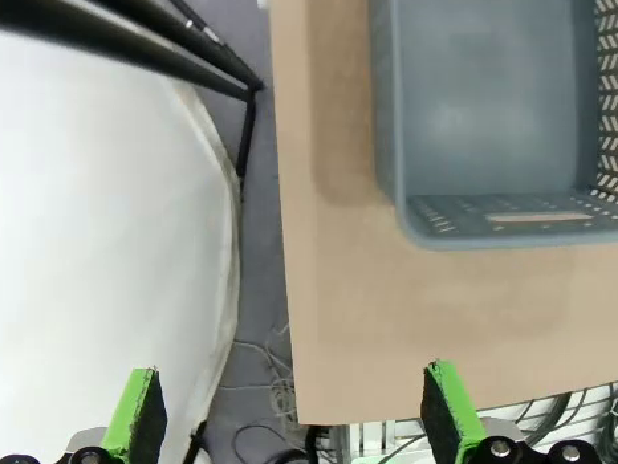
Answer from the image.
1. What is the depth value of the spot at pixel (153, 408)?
4.8 inches.
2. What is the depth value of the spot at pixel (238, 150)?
50.0 inches.
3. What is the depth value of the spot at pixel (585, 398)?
23.4 inches.
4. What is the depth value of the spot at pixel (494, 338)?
16.1 inches.
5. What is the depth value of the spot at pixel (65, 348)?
18.4 inches.
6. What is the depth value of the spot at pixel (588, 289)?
15.9 inches.
